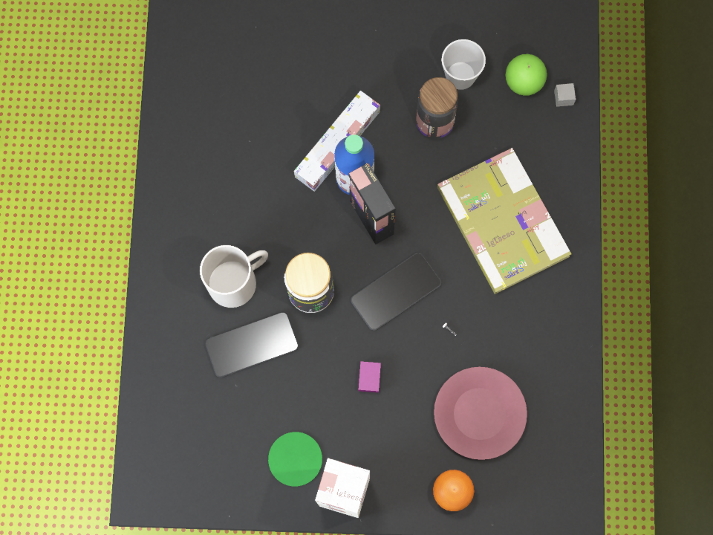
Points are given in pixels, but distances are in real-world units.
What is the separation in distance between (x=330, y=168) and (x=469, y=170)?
0.831ft

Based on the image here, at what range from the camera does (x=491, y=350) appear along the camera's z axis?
90.00 inches

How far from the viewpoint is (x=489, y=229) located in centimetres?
231.6

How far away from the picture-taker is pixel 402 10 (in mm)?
2438

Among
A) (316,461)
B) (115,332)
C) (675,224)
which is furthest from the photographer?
(115,332)

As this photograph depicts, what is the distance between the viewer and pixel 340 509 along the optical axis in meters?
2.08

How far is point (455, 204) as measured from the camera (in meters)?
2.33

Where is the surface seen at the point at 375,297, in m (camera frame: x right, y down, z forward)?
(0.034, 0.054, 2.302)

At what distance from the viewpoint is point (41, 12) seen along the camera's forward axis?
331.4cm

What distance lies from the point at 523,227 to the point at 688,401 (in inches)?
26.33

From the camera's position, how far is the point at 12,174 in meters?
3.21

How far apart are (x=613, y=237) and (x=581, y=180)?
838mm

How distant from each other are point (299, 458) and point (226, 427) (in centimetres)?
14.1

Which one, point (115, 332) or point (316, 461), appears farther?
point (115, 332)

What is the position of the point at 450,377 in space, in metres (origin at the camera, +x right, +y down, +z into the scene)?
(0.165, 0.194, 2.257)

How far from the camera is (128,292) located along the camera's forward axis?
7.600 feet

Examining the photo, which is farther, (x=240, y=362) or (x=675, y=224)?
(x=675, y=224)
